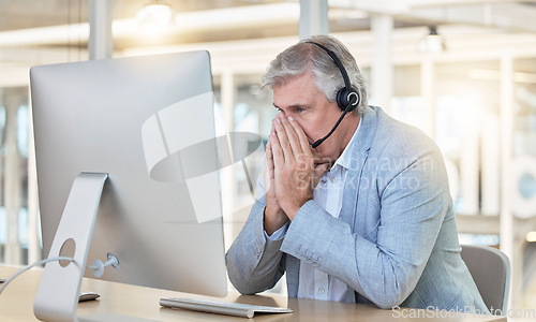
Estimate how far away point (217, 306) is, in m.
2.337
